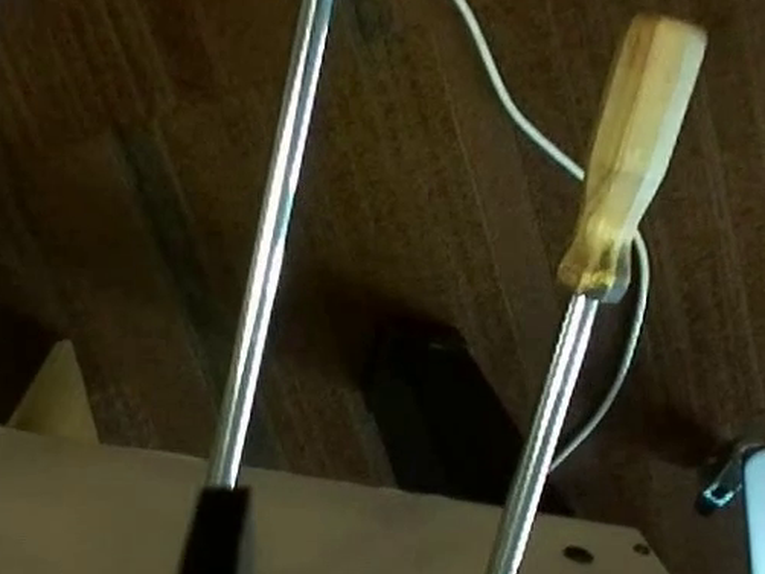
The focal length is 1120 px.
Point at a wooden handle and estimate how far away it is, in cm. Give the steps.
Location: (659, 58)
Edge pixels: (594, 295), (670, 19)
Size in the image = √((670 - 594)² + (295 - 19)²) = 286 px
Real size ≈ 12.0 cm
Distance = focal length × real size / size in the image = 1120 × 12.0 / 286 = 47.0 cm
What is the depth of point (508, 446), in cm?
107.0
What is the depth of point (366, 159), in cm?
132.2
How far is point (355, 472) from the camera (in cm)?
146.8
